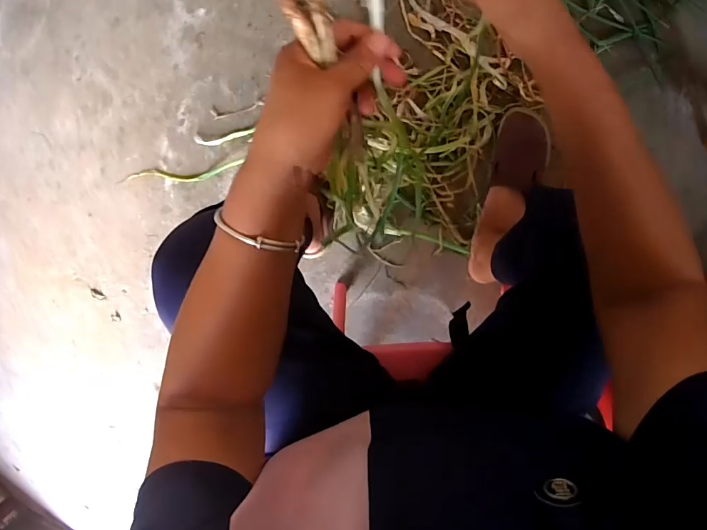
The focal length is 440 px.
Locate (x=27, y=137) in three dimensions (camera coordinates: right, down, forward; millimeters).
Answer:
(-796, -311, 830)

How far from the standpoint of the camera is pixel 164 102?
0.783 metres

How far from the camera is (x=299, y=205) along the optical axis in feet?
0.966

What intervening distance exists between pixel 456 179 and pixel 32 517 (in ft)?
6.874

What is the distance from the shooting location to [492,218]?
70.6 cm

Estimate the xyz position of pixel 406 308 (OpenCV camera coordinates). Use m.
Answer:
(0.106, 0.085, 0.856)

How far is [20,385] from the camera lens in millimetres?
1075

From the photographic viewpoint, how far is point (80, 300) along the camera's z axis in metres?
0.942

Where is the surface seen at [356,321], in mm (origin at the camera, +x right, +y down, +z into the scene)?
(8, 114, 890)

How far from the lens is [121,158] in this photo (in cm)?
81.6

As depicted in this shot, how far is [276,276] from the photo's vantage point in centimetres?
30.6

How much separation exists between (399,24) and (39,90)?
842mm

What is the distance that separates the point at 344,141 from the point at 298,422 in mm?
292

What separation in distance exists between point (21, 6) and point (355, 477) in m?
1.249

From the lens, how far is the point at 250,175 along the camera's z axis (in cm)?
27.1

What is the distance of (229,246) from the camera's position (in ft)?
0.936
